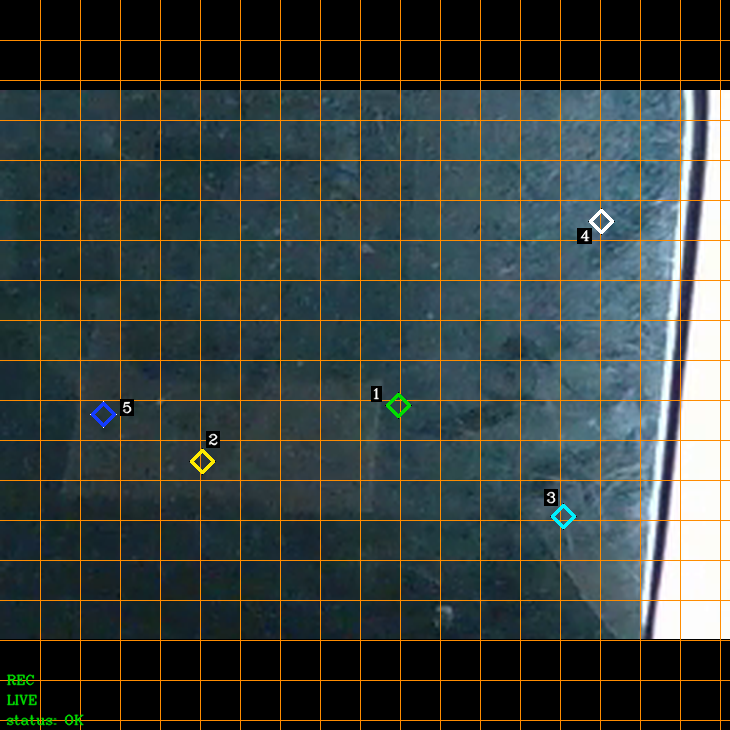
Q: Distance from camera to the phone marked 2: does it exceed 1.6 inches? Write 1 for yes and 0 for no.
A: 1
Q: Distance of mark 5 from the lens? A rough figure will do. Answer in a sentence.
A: In this image, the depth of mark 5 is roughly 3 inches.
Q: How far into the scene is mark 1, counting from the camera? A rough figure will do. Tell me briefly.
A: Mark 1 has a depth from the camera of 3 inches.
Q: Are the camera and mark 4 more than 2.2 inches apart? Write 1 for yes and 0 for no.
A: 1
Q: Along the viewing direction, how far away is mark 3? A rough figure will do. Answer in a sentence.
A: Seen from the camera, mark 3 lies at a depth of 3 inches.
